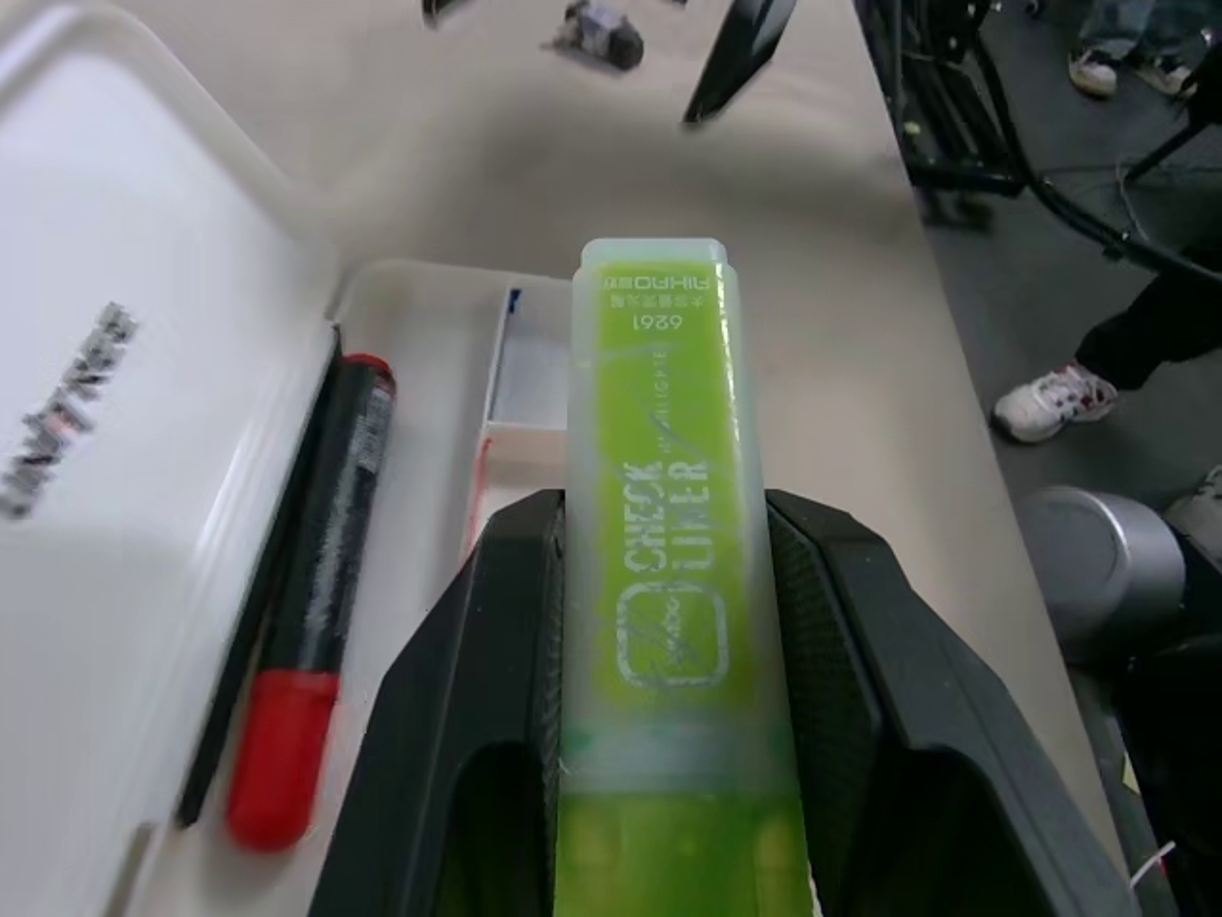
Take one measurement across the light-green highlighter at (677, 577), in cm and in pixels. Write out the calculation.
Real size ≈ 2.3 cm
Opposite edges: (568, 577), (772, 577)
Size in the image = 772 - 568 = 204 px
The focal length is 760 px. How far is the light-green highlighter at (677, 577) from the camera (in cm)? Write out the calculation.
Distance = focal length · real size / size in the image = 760 · 2.3 / 204 = 8.6 cm
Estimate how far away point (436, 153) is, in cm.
28.0
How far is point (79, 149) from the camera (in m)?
0.16
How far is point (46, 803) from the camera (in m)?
0.12
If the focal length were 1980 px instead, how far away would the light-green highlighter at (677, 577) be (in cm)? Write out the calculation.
Distance = focal length · real size / size in the image = 1980 · 2.3 / 204 = 22.3 cm
